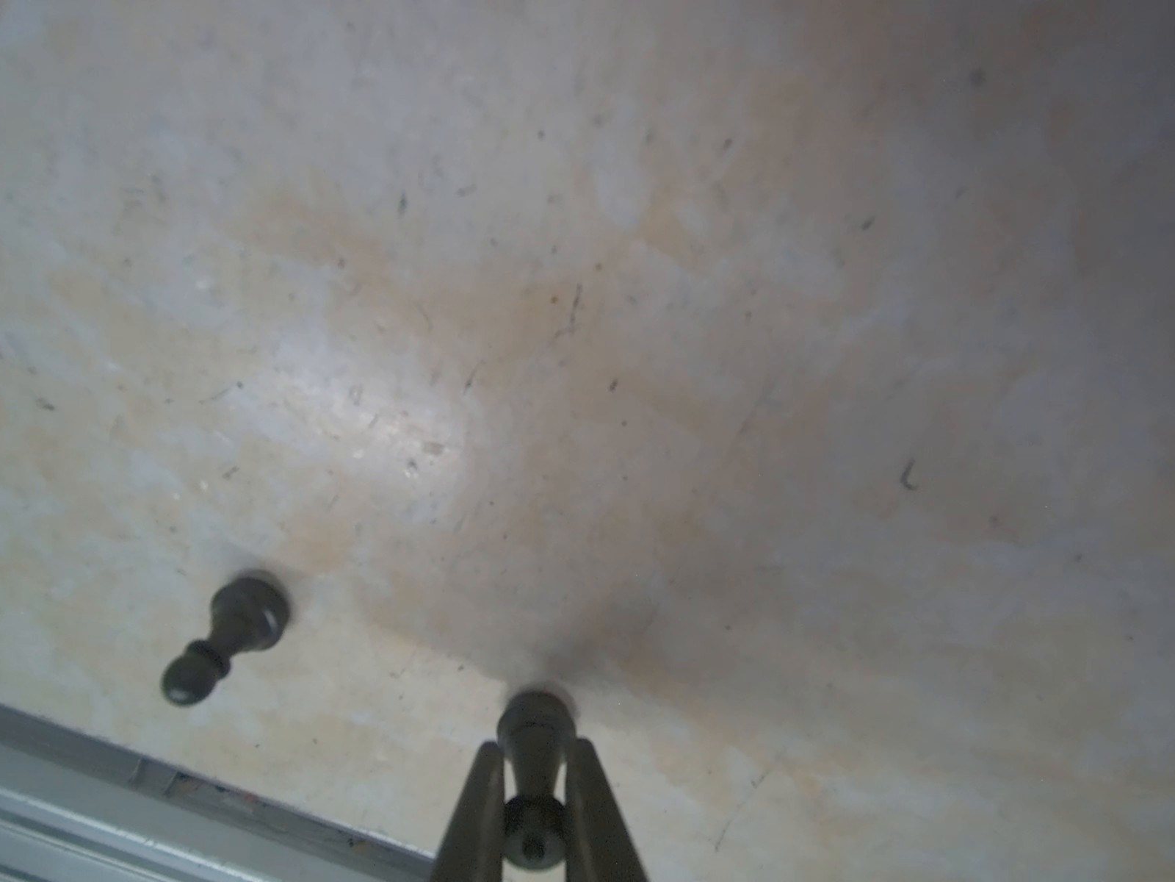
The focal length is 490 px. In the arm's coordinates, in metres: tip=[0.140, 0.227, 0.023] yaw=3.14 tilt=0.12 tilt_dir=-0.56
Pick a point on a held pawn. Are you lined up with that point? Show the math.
Held pawn: at (532, 726)
Where the gripper would land: (541, 743)
Gap right in the image ≈ -0.002 m
Gap up in the image ≈ -0.003 m
Image right, in the arm's axes = (cos(yaw), sin(yaw)) = (cos(3.14), sin(3.14)) = (-1.000, 0.002)
Image up, in the arm's axes = (-sin(yaw), cos(yaw)) = (-0.002, -1.000)
Move = gap right · image right + gap up · image up = -0.002 · (-1.000, 0.002) + (-0.003) · (-0.002, -1.000) = (0.002, 0.003) m
Target = tip + move = (0.140, 0.227) + (0.002, 0.003) = (0.142, 0.230) m
Distance to move = √(0.002² + 0.003²) = 0.004 m
Lined up (within 0.02 m)? 0.004 < 0.02, so yes
